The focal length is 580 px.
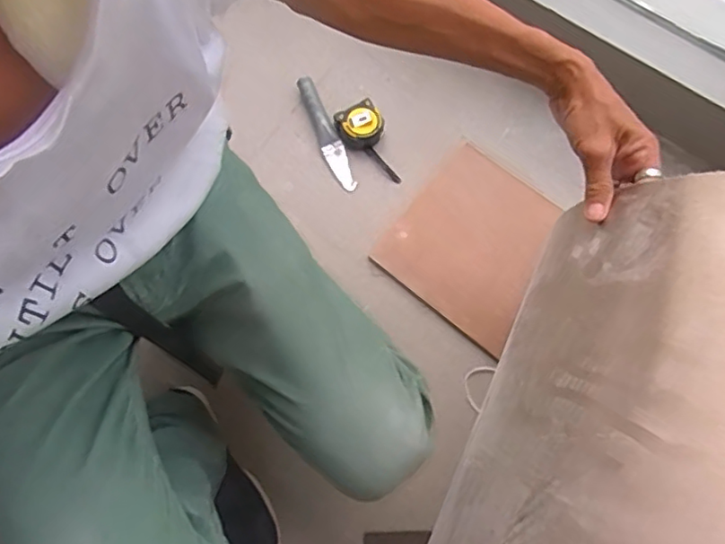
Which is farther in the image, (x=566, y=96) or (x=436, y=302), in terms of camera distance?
(x=436, y=302)

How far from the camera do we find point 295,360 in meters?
0.504

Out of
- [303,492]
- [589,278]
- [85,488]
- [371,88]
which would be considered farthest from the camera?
[371,88]

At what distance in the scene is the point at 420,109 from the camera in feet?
3.102

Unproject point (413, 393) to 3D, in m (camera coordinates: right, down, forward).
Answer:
(0.050, 0.119, 0.563)

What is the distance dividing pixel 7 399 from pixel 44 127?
0.264 metres

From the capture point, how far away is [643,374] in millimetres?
380

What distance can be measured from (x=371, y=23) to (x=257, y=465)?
0.579 meters

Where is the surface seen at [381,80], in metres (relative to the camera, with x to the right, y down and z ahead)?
(0.032, -0.319, 0.958)

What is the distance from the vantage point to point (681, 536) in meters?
0.321

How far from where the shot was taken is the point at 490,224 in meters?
0.865

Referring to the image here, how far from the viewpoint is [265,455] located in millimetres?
787

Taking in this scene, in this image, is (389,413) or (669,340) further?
(389,413)

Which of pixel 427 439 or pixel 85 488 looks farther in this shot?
pixel 427 439

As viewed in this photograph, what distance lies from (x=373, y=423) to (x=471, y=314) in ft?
1.160

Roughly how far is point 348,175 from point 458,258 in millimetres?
219

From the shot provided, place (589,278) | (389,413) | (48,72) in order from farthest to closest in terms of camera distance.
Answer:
(389,413) > (589,278) > (48,72)

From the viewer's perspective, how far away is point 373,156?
3.029ft

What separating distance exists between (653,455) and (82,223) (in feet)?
1.203

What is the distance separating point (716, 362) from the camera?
35.1 centimetres

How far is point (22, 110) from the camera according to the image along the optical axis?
261 mm

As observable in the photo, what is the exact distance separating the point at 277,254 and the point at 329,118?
1.657 ft

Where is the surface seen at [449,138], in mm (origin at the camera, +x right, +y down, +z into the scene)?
(139, -214, 924)
